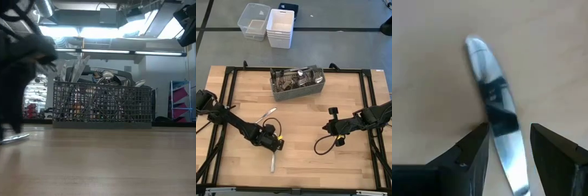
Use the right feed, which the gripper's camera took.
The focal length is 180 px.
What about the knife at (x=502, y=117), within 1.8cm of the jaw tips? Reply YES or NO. YES.
